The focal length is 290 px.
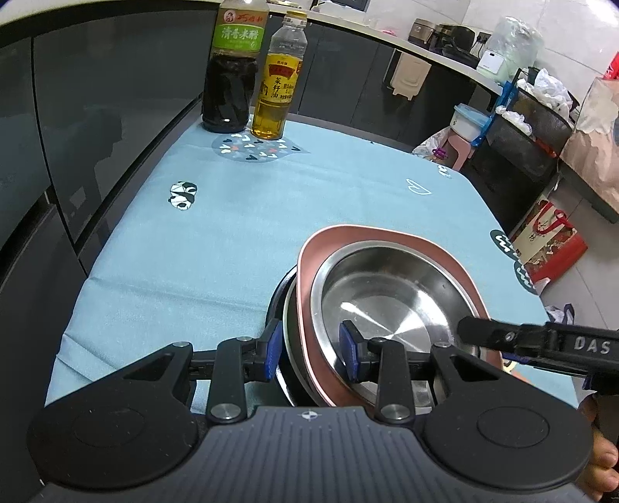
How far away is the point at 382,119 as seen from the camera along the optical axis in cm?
163.4

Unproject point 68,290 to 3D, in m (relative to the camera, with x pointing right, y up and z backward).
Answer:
(-0.339, -0.043, -0.301)

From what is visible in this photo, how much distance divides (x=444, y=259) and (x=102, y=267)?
0.283 m

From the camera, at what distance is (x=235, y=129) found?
421 millimetres

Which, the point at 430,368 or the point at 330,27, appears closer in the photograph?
the point at 430,368

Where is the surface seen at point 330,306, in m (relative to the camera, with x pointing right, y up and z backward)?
(0.013, -0.029, -0.177)

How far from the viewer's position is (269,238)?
0.947ft

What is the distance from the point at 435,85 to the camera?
142.1 cm

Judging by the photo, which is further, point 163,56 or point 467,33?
point 467,33

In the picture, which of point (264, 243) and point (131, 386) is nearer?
point (131, 386)

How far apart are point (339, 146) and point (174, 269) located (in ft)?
1.187

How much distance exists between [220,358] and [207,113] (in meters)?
0.424

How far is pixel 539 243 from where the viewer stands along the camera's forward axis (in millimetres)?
879

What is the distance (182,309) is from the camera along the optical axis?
0.210 meters

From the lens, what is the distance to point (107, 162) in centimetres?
35.9

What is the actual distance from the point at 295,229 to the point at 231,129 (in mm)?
232

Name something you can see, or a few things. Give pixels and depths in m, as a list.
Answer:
- dark vinegar bottle [230,70]: 0.344 m
- yellow oil bottle [279,81]: 0.362 m
- light blue printed cloth [271,217]: 0.310 m
- pink squarish plate [310,267]: 0.164 m
- steel bowl [391,294]: 0.196 m

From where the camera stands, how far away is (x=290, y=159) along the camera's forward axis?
40.6 centimetres
